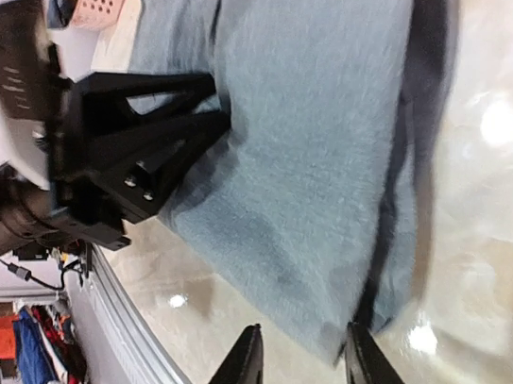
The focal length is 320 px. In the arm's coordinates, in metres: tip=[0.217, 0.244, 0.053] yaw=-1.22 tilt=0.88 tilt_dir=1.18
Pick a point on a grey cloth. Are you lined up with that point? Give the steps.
Grey cloth: at (297, 207)
Going straight down, the gripper lands at: (365, 309)
Gap right in the image ≈ -0.032 m
Gap up in the image ≈ 0.044 m
Image right, in the arm's axes = (cos(yaw), sin(yaw)) = (cos(-1.22), sin(-1.22)) = (0.344, -0.939)
Image up, in the arm's axes = (-sin(yaw), cos(yaw)) = (0.939, 0.344)
Move = gap right · image right + gap up · image up = -0.032 · (0.344, -0.939) + 0.044 · (0.939, 0.344) = (0.030, 0.045) m
Target = tip + move = (0.217, 0.244) + (0.030, 0.045) = (0.247, 0.289) m
Length of the move = √(0.030² + 0.045²) = 0.054 m
Lined up (within 0.02 m)? 0.054 ≥ 0.02, so no
